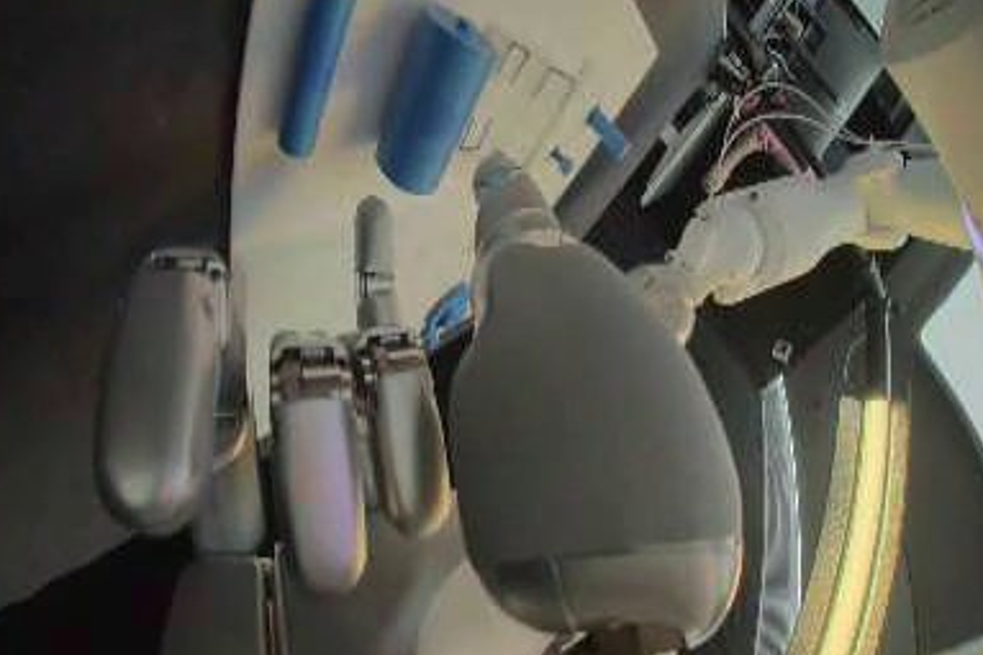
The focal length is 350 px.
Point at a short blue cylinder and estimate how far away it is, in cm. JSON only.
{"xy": [445, 68], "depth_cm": 11.3}
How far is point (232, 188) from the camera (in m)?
0.115
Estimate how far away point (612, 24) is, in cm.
20.7
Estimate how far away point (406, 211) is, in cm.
20.9
